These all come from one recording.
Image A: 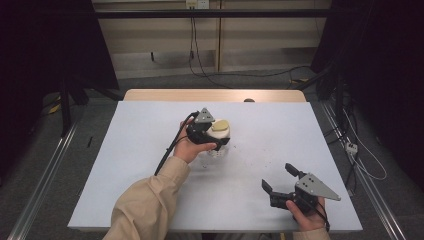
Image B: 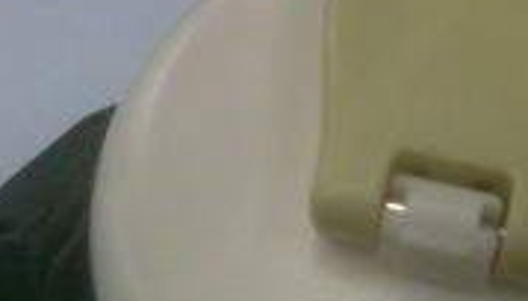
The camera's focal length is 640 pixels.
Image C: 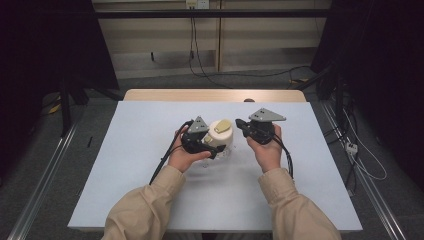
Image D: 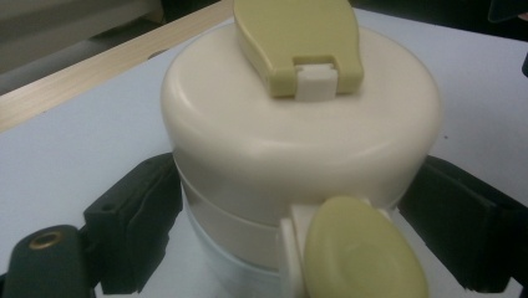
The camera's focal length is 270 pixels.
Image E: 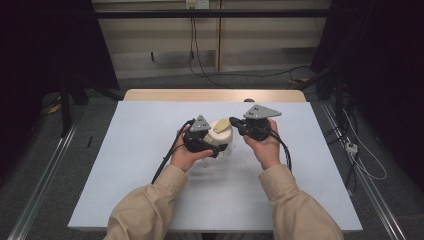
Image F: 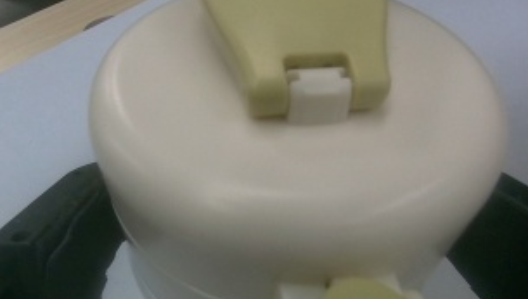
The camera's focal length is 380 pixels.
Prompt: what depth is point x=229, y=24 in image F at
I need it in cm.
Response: 6.0cm

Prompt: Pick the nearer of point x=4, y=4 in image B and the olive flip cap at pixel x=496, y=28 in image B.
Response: the olive flip cap at pixel x=496, y=28 in image B

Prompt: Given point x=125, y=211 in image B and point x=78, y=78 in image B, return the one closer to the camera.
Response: point x=125, y=211 in image B

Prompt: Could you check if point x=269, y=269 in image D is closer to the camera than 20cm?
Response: yes

